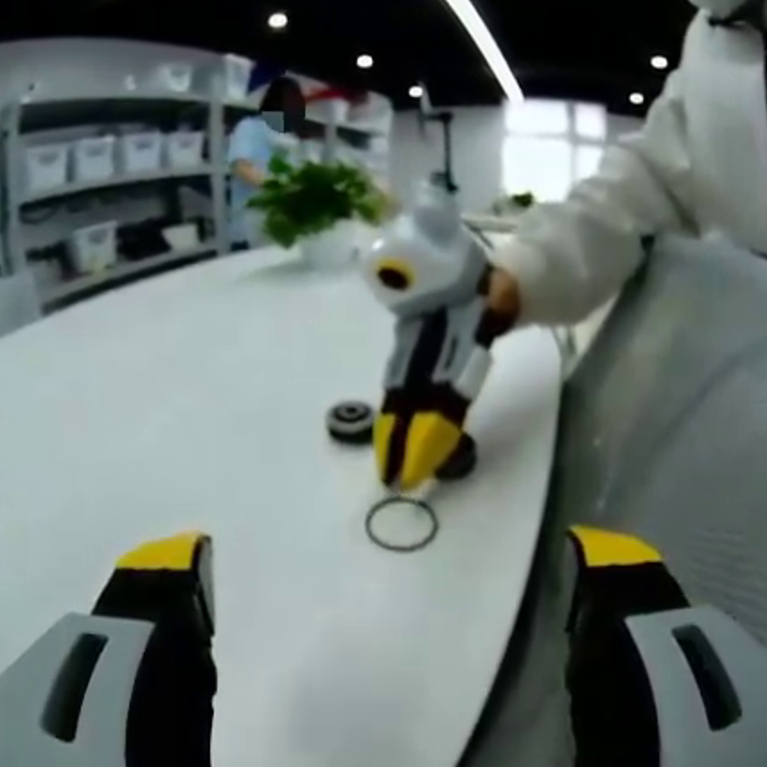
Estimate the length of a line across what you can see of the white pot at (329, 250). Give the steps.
Real size ≈ 14.2 cm
Edges: (305, 260), (355, 239)
Size in the image = √((355 − 305)² + (260 − 239)²) = 54 px
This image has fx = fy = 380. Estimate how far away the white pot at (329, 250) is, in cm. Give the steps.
Distance = focal length × real size ÷ size in the image = 380 × 14.2 ÷ 54 = 99.9 cm
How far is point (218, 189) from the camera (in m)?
2.26
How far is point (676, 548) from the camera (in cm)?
10.4
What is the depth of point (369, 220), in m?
0.93
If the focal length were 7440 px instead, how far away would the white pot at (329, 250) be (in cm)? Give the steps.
Distance = focal length × real size ÷ size in the image = 7440 × 14.2 ÷ 54 = 1956.4 cm
